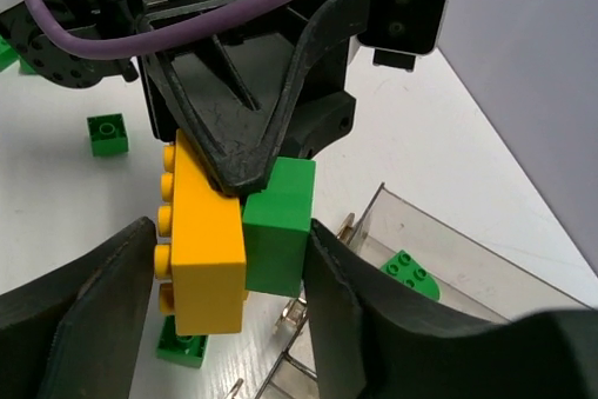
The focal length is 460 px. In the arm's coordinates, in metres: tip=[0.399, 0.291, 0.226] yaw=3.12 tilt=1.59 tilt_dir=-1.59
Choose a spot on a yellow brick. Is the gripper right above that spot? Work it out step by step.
Yellow brick: at (206, 230)
Going straight down, the gripper lands at: (227, 228)
Gap right in the image ≈ -0.008 m
Gap up in the image ≈ -0.012 m
Image right, in the arm's axes = (cos(yaw), sin(yaw)) = (cos(3.12), sin(3.12)) = (-1.000, 0.022)
Image up, in the arm's axes = (-sin(yaw), cos(yaw)) = (-0.022, -1.000)
Move = gap right * image right + gap up * image up = -0.008 * (-1.000, 0.022) + (-0.012) * (-0.022, -1.000) = (0.008, 0.012) m
New position = tip + move = (0.399, 0.291) + (0.008, 0.012) = (0.407, 0.303) m
Distance to move = sqrt(0.008^2 + 0.012^2) = 0.014 m
Lined up (within 0.02 m)? 0.014 < 0.02, so yes
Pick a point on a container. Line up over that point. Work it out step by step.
Container: at (482, 253)
Going straight down, the gripper lands at: (227, 228)
Gap right in the image ≈ 0.211 m
Gap up in the image ≈ 0.097 m (as if seen from straight overhead; perspective puts the point's pixel below the landing spot)
Image right, in the arm's axes = (cos(yaw), sin(yaw)) = (cos(3.12), sin(3.12)) = (-1.000, 0.022)
Image up, in the arm's axes = (-sin(yaw), cos(yaw)) = (-0.022, -1.000)
Move = gap right * image right + gap up * image up = 0.211 * (-1.000, 0.022) + 0.097 * (-0.022, -1.000) = (-0.213, -0.092) m
New position = tip + move = (0.399, 0.291) + (-0.213, -0.092) = (0.186, 0.199) m
Distance to move = sqrt((-0.213)^2 + (-0.092)^2) = 0.232 m
Lined up before the move (within 0.02 m)? 0.232 >= 0.02, so no
